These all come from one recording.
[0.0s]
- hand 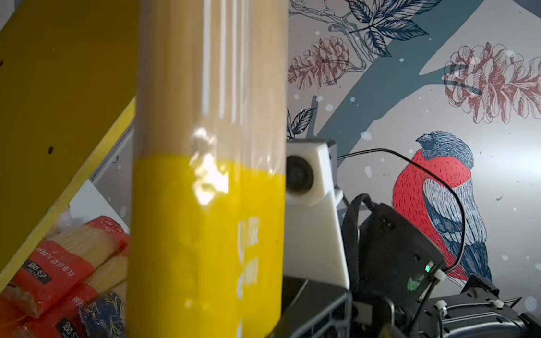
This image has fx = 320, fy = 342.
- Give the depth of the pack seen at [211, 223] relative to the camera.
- ~8.0 centimetres
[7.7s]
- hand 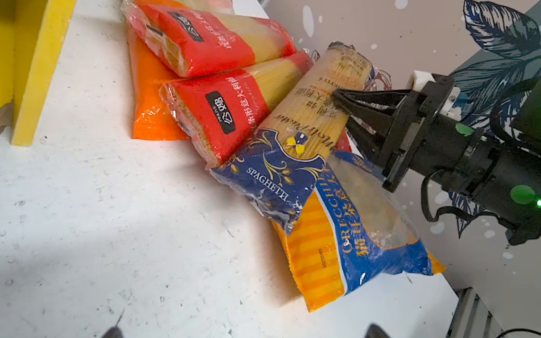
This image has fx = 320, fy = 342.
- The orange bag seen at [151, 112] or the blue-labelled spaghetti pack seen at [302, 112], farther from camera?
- the blue-labelled spaghetti pack
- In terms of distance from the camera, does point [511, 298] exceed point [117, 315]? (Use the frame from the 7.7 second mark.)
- yes
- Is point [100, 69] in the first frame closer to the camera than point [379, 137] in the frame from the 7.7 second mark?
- yes
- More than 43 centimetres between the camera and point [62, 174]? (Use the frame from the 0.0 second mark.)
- no
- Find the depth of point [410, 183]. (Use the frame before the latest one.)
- ~74.7 centimetres
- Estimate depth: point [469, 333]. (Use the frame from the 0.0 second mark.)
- ~34.2 centimetres
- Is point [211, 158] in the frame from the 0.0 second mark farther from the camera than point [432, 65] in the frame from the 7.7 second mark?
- no
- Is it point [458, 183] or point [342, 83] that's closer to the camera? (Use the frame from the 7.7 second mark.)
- point [458, 183]
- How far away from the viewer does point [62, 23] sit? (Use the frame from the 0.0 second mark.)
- ~26.6 centimetres
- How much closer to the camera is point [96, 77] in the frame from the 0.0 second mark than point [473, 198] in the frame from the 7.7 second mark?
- 6.8 centimetres
